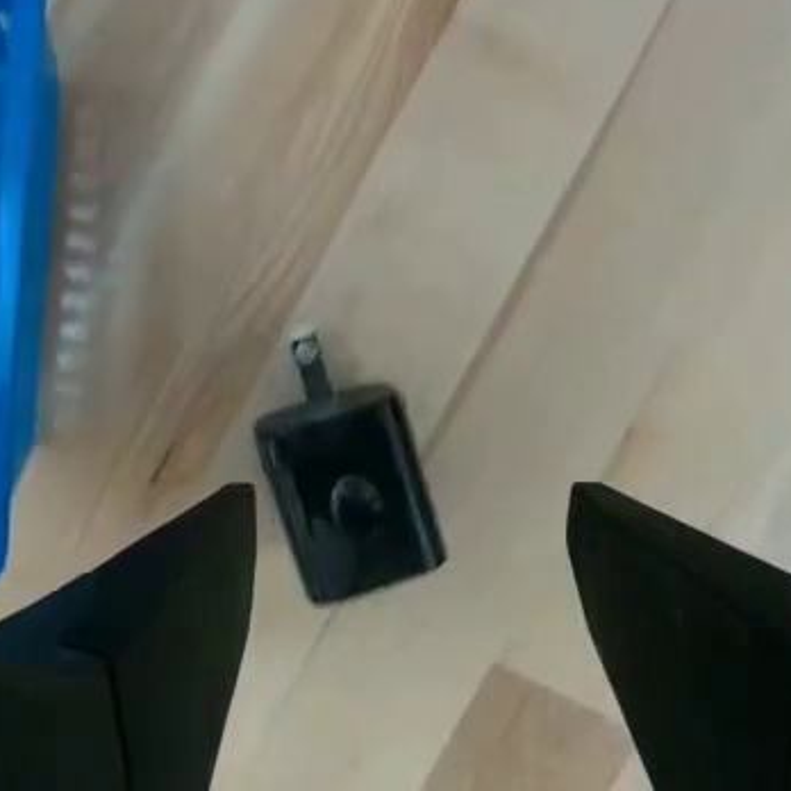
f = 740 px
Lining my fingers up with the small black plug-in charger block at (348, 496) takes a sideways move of 0.4 inches left.
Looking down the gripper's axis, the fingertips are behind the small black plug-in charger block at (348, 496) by 1.4 inches.
